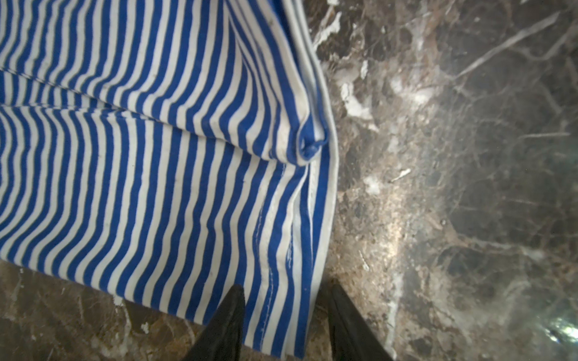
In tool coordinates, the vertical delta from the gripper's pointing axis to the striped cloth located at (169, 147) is 5.5 cm up.
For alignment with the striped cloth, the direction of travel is left.
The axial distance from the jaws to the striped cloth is 3.9 cm.
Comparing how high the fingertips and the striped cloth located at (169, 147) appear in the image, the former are lower.
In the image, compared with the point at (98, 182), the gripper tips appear lower.
